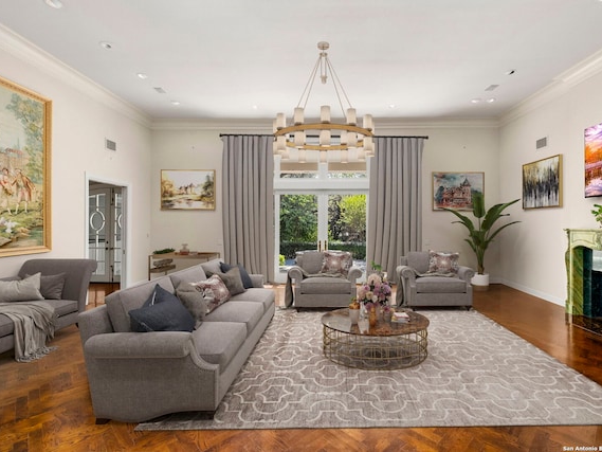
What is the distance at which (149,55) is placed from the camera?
4.75 metres

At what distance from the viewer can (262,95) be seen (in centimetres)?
610

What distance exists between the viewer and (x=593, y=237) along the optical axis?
4.51 m

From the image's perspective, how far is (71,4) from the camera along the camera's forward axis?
144 inches

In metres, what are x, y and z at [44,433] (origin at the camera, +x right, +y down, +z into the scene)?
(-1.64, 1.33, 2.36)

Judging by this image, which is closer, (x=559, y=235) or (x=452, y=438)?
(x=452, y=438)

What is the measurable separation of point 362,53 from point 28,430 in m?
4.85

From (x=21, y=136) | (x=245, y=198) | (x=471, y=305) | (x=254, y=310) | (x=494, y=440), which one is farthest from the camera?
(x=245, y=198)

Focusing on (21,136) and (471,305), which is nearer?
(21,136)

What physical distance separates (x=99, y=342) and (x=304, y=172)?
5836 millimetres

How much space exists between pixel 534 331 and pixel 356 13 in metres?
4.20

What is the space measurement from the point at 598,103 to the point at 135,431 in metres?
6.34

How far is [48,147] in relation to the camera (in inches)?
193

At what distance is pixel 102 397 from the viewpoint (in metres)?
2.43

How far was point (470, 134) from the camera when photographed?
24.3 ft

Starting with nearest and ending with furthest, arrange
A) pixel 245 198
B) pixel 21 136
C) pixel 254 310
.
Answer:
pixel 254 310 → pixel 21 136 → pixel 245 198

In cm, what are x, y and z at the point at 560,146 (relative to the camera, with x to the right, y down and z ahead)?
(409, -125, 547)

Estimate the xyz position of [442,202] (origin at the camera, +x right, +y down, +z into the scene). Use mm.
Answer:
(3002, -492, 7438)

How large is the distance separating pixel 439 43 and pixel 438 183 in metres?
3.67

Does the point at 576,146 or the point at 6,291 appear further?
the point at 576,146

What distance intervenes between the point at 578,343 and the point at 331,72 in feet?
14.9

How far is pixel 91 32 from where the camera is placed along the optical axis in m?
4.18

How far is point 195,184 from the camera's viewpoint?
25.3ft
